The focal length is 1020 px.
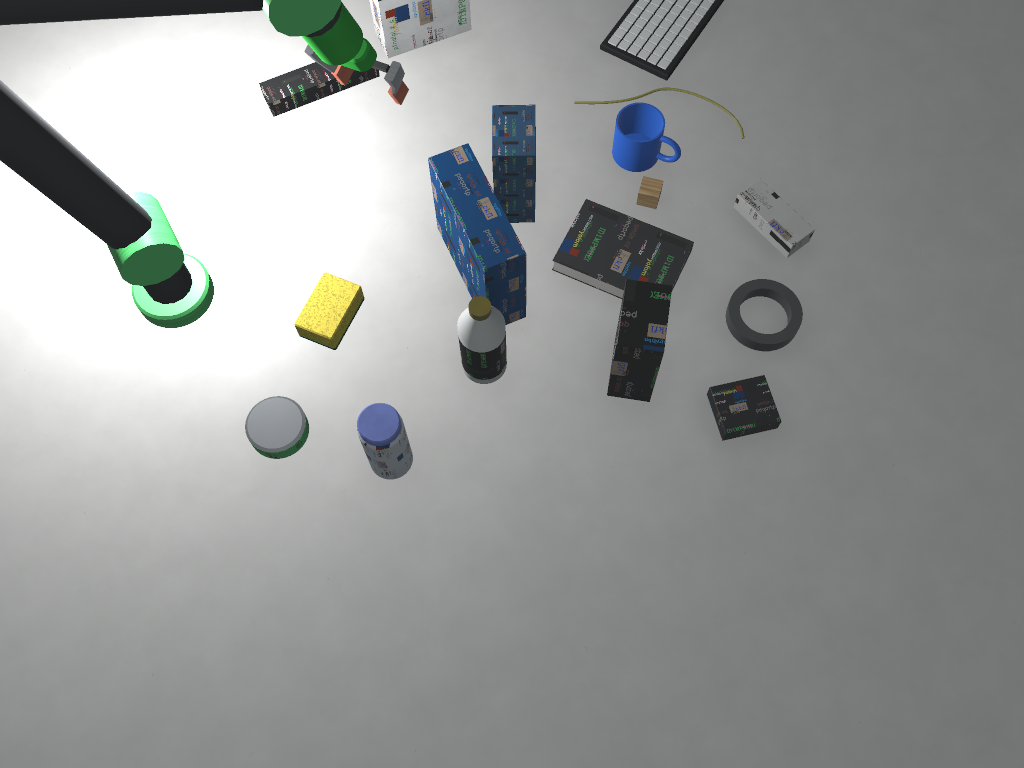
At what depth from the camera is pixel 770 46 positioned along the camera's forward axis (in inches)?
68.42

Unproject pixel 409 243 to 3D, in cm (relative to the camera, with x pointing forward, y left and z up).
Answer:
(158.7, 15.9, 21.9)

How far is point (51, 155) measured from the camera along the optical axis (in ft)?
3.833

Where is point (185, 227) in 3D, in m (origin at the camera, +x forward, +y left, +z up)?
(1.603, 0.513, 0.246)

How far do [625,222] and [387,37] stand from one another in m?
0.518

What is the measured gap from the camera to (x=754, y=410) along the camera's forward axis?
56.58 inches

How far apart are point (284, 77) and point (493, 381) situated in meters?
0.637

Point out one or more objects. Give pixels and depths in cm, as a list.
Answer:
- book (619, 251): 154.4 cm
- box (515, 160): 145.2 cm

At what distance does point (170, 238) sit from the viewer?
1.380m

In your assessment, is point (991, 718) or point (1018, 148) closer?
point (991, 718)

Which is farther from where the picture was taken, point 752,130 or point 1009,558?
point 752,130

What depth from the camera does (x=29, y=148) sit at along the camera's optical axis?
44.87 inches

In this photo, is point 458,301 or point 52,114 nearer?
point 458,301

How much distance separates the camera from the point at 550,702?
1307 mm

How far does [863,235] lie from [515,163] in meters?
0.562

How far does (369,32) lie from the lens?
5.772 ft

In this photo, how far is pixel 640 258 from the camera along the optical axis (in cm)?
153.8

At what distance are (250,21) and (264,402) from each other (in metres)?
0.742
